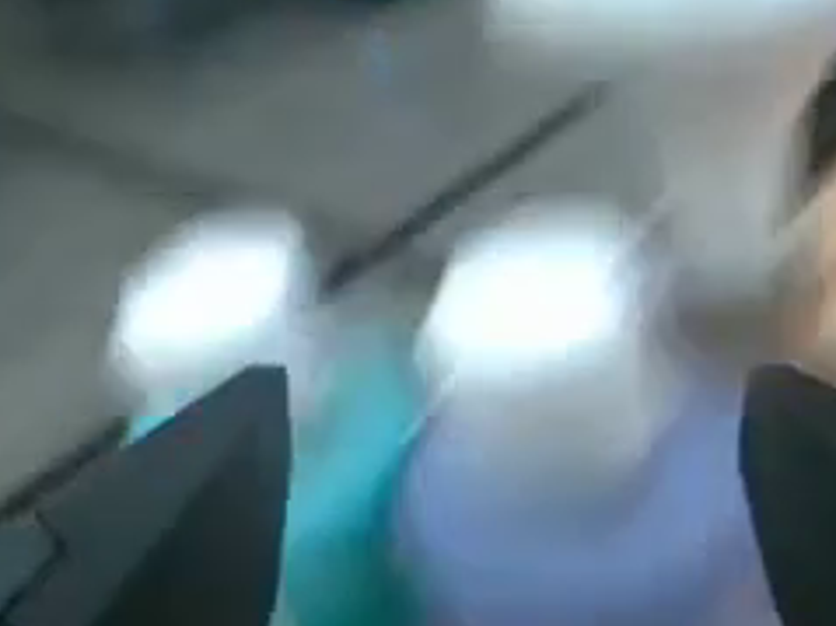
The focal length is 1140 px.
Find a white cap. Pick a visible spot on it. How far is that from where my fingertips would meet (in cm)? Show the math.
Where the fingertips would meet: pixel (538, 415), depth: about 11.0 cm
White cap: pixel (540, 351), depth: about 13.0 cm
Ahead = object depth - fingertip depth = 13.0 - 11.0 = 2.0 cm
Right of the fingertips: about 0.2 cm
Down from the fingertips: about -0.4 cm
Total distance = sqrt(ahead^2 + right^2 + down^2) = sqrt(2.0^2 + 0.2^2 + (-0.4)^2) = 2.0 cm
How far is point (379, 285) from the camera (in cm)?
214.8
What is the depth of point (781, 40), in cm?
22.4
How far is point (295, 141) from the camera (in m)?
2.831
